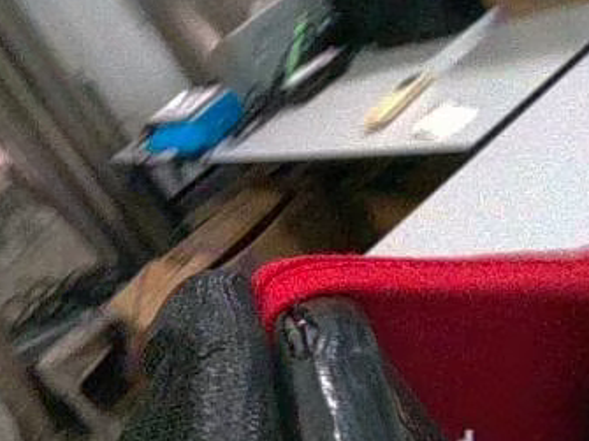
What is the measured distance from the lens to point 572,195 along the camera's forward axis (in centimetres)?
65.7

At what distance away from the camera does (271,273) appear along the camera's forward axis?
9.1 centimetres

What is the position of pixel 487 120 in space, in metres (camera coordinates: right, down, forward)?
(0.225, -0.117, 0.885)

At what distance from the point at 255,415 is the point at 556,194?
25.81 inches

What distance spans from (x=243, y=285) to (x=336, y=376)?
0.073 ft

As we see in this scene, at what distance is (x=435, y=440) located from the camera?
69 mm

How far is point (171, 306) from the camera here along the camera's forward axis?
3.33 inches

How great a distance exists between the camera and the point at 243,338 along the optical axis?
2.95 inches

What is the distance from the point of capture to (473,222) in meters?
0.713

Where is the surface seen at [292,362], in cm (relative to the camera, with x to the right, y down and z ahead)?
(0.0, 1.4, 7.2)

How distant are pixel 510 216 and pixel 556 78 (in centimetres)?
29.0

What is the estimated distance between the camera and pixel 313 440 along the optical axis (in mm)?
62

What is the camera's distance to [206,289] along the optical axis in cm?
8.4

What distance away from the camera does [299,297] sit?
0.084 metres

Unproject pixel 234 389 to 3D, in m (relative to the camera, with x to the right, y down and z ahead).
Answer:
(-0.006, 0.016, 0.067)
